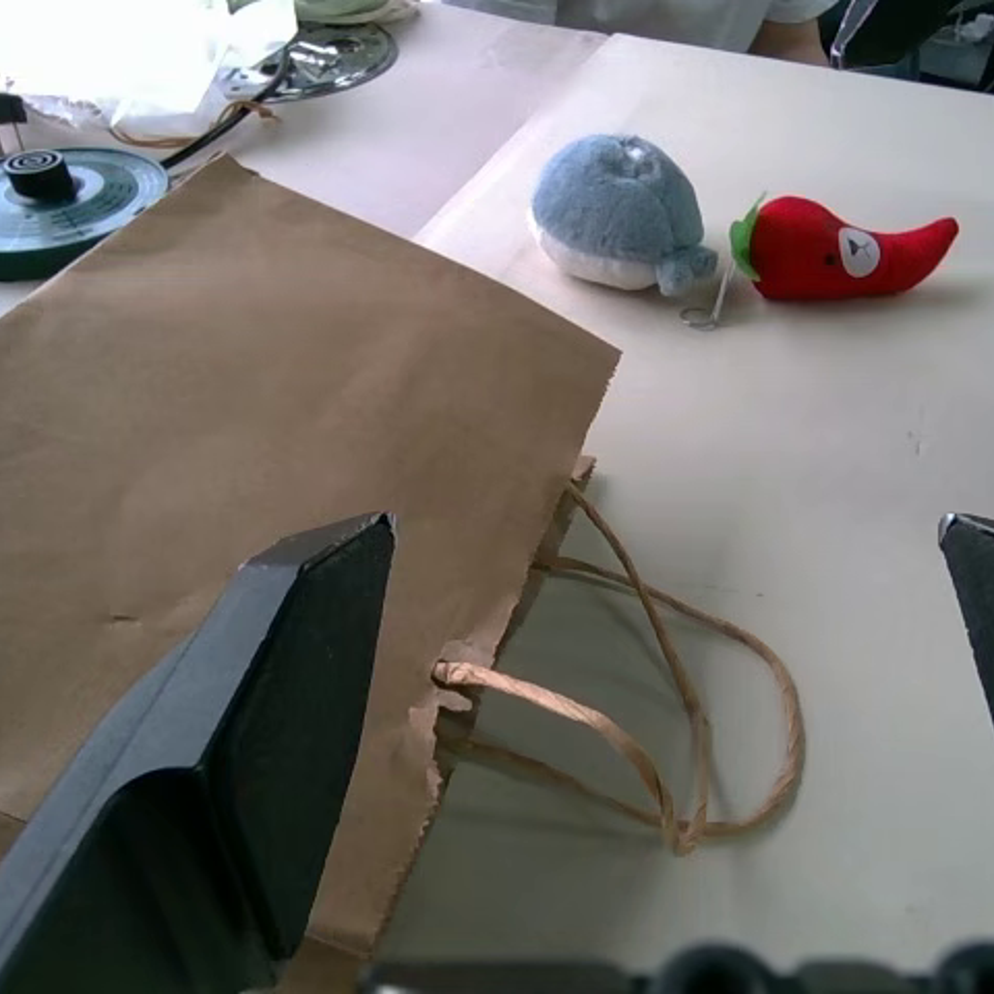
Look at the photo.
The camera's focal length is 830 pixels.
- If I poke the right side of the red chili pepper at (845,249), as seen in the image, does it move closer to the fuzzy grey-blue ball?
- yes
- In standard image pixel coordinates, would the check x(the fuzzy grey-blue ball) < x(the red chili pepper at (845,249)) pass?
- yes
